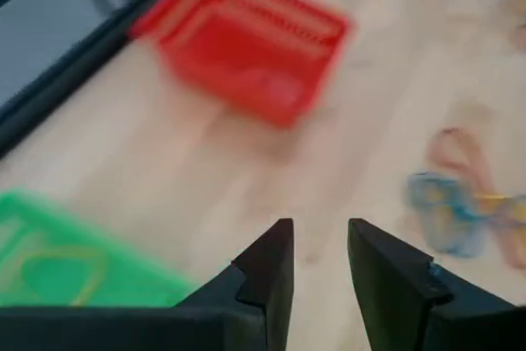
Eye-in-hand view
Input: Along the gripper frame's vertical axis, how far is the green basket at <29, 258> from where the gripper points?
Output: 8.1 centimetres down
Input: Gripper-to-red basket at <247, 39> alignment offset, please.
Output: 5.4 centimetres left, 6.8 centimetres up
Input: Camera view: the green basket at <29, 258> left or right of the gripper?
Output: left
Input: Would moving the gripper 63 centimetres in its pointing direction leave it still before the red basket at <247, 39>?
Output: no
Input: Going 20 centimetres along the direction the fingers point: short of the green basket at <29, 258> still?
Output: no
